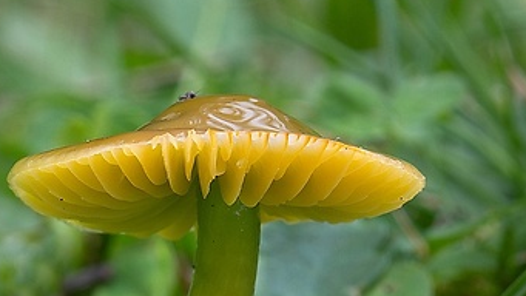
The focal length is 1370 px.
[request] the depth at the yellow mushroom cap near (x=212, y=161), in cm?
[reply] About 12.3 centimetres
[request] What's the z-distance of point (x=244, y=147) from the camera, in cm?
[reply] About 12.1 centimetres
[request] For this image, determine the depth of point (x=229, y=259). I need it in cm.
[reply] About 13.7 centimetres
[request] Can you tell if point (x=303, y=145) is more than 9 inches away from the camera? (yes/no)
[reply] No
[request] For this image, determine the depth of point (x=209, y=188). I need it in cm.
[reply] About 13.6 centimetres
